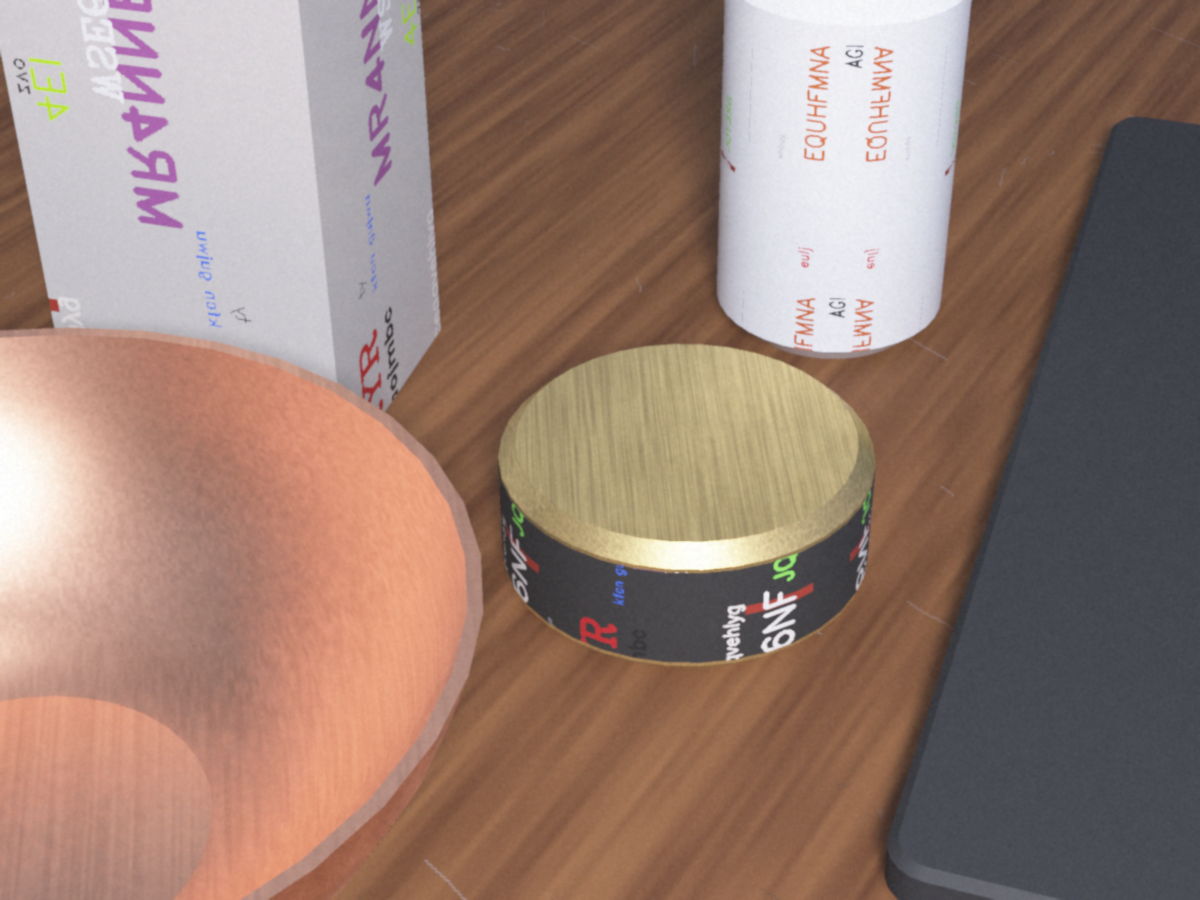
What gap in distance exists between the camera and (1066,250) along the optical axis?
597mm

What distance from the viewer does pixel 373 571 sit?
423mm

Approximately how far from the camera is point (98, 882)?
1.302 feet

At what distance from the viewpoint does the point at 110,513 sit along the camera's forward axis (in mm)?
455

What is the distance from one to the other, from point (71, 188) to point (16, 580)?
0.097 metres

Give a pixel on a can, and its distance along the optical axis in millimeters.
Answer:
(686, 504), 442 millimeters

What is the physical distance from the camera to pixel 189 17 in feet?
1.475

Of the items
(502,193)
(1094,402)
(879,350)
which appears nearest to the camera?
(1094,402)

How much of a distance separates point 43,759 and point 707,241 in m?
0.263

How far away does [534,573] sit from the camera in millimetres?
453

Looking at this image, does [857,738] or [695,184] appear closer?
[857,738]

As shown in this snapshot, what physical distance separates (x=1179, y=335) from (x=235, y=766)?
27.1cm

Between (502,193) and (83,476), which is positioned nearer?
(83,476)

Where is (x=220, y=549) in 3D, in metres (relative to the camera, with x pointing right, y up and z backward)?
(-0.083, -0.022, -0.448)

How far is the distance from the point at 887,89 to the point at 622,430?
0.365ft

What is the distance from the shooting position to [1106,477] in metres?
0.487

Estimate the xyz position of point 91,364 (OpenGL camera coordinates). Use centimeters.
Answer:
(-11.2, 1.9, -45.2)

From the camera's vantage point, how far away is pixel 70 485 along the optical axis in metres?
0.456
